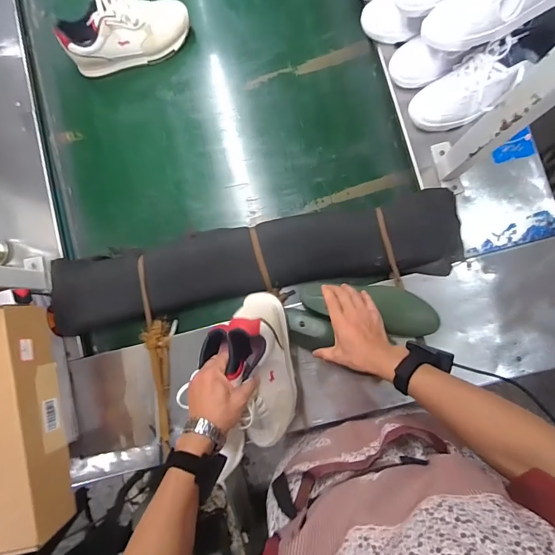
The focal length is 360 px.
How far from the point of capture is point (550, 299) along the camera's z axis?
668 millimetres

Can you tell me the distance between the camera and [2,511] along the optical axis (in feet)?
1.673

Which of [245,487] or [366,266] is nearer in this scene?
[366,266]

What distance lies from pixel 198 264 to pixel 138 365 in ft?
0.959

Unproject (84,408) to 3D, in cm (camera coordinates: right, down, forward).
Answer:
(-40.3, 27.4, 74.3)

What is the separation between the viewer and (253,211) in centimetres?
79.0

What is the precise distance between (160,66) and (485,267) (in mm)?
826

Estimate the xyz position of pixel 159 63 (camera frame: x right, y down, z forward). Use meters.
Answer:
(-0.270, -0.491, 0.814)

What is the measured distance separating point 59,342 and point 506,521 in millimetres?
765

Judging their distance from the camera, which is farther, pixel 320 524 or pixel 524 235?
pixel 524 235

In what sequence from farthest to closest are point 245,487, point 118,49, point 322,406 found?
point 245,487 → point 118,49 → point 322,406

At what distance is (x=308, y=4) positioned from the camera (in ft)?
2.729

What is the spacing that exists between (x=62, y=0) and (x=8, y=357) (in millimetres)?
860

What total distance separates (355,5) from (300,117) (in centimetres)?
31.7

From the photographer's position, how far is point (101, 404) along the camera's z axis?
77.2 cm

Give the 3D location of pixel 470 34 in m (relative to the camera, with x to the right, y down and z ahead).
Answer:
(0.326, -0.411, 0.600)

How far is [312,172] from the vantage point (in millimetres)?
786

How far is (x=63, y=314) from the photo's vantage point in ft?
2.345

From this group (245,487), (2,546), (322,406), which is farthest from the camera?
(245,487)

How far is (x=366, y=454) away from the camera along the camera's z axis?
1.697 ft

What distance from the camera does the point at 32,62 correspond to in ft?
2.689

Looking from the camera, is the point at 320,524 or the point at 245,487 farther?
the point at 245,487

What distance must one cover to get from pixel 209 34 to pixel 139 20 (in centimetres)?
15.9
